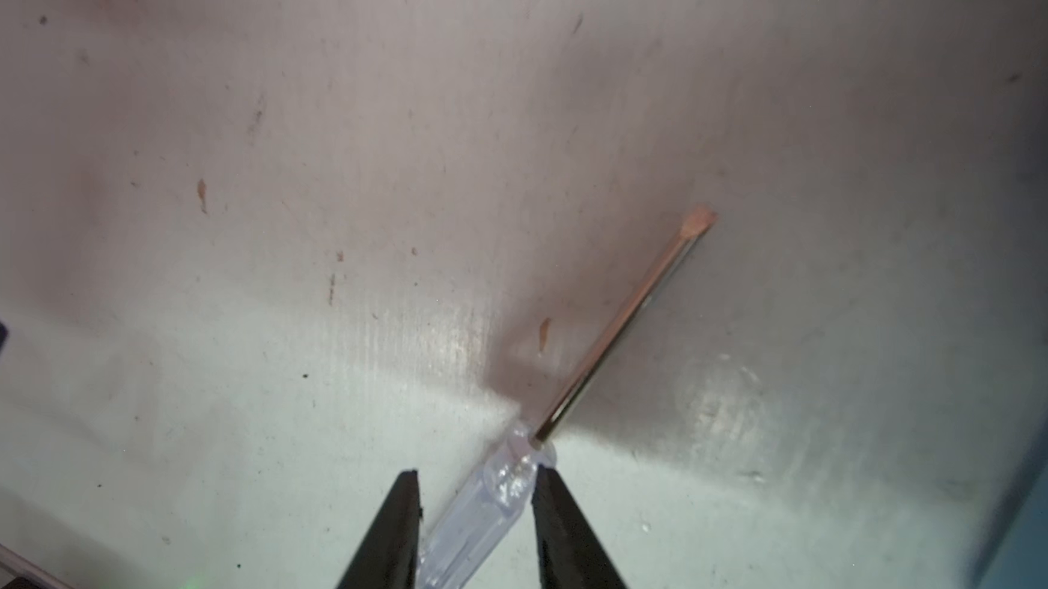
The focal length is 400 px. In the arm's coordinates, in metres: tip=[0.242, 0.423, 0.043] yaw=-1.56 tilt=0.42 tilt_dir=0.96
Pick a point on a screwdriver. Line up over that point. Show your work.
Screwdriver: at (491, 500)
Spot straight below the gripper: (499, 417)
Error right in the image ≈ -0.001 m
Error up in the image ≈ -0.024 m
Image right, in the arm's axes = (cos(yaw), sin(yaw)) = (cos(-1.56), sin(-1.56)) = (0.011, -1.000)
Image up, in the arm's axes = (-sin(yaw), cos(yaw)) = (1.000, 0.011)
Move = error right · image right + error up · image up = -0.001 · (0.011, -1.000) + (-0.024) · (1.000, 0.011) = (-0.024, 0.001) m
New position = tip + move = (0.242, 0.423) + (-0.024, 0.001) = (0.218, 0.424) m
Length of the move = √((-0.024)² + 0.001²) = 0.024 m
Lined up before the move (within 0.02 m)? 0.024 ≥ 0.02, so no
